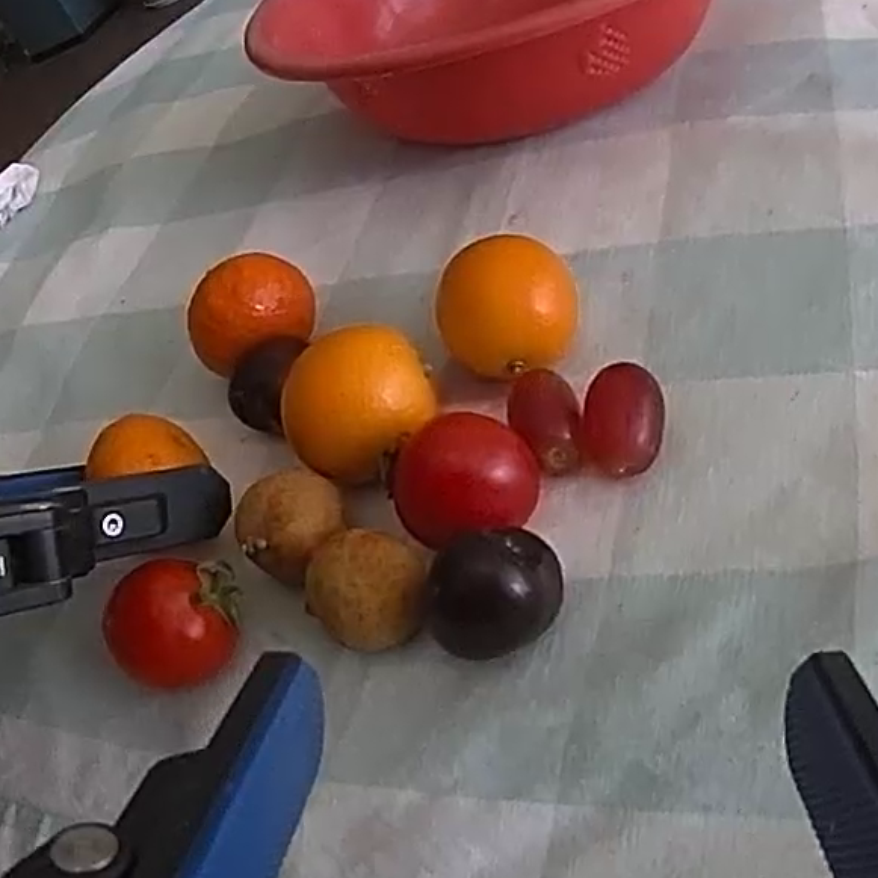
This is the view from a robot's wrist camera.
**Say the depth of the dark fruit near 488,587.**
About 18.1 cm.

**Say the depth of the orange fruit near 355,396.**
About 21.7 cm.

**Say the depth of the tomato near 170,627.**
About 19.8 cm.

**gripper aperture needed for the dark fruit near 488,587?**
About 2.7 cm.

